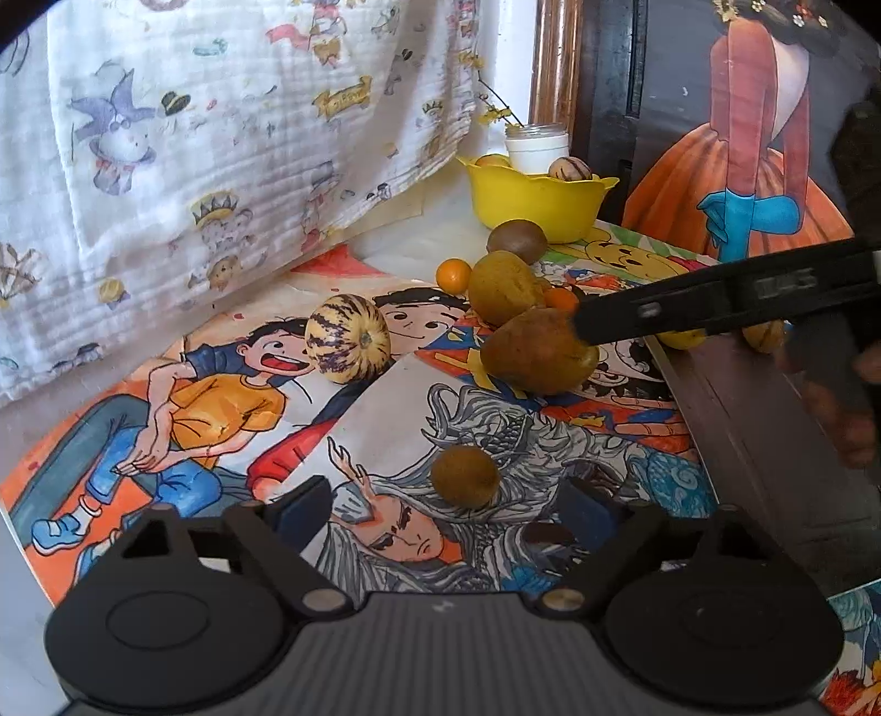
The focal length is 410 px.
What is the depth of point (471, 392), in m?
0.24
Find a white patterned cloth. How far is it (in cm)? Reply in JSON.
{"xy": [181, 147], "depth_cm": 16.1}
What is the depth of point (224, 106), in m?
0.17
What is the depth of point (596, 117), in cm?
67.6
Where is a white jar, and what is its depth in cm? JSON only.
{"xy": [533, 145], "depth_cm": 42.6}
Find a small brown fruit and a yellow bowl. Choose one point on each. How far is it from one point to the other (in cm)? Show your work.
Small brown fruit: pixel (466, 478), depth: about 16.5 cm
Yellow bowl: pixel (561, 207), depth: about 44.0 cm
Offset in the image plane: about 27.9 cm
Depth offset = 44.0 - 16.5 = 27.5 cm
Total distance = sqrt(offset in the image plane^2 + depth offset^2) = sqrt(27.9^2 + 27.5^2) = 39.2 cm
